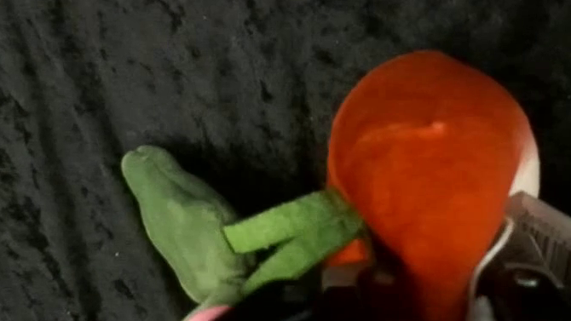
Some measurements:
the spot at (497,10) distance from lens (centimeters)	17.9
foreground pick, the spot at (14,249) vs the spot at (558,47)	spot at (558,47)
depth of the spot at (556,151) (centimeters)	18.9
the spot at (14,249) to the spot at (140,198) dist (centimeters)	9.7
